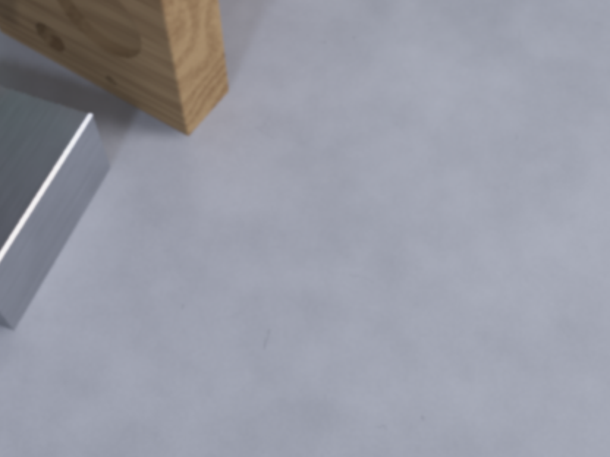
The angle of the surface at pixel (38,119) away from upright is 90°.
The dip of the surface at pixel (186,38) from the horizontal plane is 90°.
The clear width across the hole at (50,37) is 0.6 inches.
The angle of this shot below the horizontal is 61°.
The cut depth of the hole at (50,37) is 0.2 inches.
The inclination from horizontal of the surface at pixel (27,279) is 90°.
